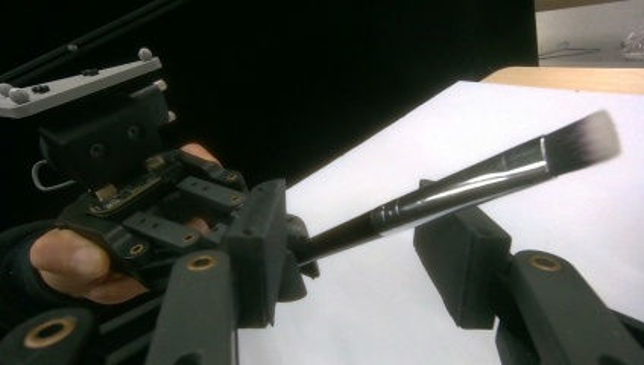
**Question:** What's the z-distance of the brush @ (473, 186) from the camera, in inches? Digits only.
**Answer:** 2.7

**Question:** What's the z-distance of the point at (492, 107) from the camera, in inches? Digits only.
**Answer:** 17.7

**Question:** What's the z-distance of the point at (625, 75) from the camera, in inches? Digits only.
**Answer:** 16.4

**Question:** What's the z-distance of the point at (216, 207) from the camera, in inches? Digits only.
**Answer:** 6.8

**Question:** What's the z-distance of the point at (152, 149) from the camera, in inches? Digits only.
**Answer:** 7.4

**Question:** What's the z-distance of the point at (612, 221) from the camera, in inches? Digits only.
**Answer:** 9.6

